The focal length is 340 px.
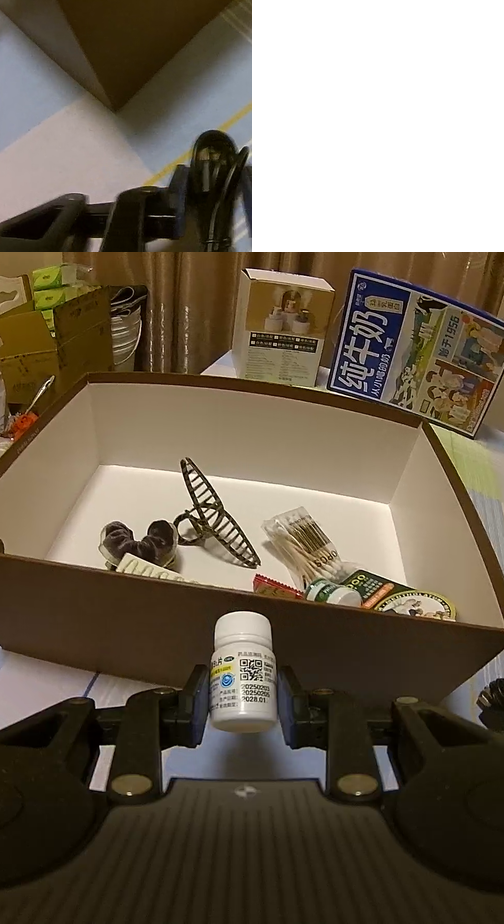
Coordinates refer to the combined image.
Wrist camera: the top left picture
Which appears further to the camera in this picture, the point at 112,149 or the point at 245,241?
the point at 112,149

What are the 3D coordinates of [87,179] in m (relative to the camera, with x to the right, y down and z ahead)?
(-0.022, 0.029, 0.185)

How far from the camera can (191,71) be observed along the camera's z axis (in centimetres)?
20.1

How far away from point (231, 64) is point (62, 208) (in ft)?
0.474

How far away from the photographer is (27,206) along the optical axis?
18.5cm

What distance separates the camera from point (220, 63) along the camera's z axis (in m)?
0.198

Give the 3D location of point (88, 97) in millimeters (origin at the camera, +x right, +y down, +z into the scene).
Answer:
(-23, -17, 207)

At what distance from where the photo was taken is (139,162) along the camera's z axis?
7.16 inches

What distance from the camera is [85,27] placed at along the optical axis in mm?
143

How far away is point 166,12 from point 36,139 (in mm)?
105

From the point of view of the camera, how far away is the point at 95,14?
0.142 metres

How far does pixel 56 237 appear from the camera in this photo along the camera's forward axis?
7.7cm

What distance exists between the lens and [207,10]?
0.206 meters

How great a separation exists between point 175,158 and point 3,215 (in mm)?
104

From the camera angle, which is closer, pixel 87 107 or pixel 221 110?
pixel 221 110

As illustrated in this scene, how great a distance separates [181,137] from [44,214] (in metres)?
0.108

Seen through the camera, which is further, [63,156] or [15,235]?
[63,156]
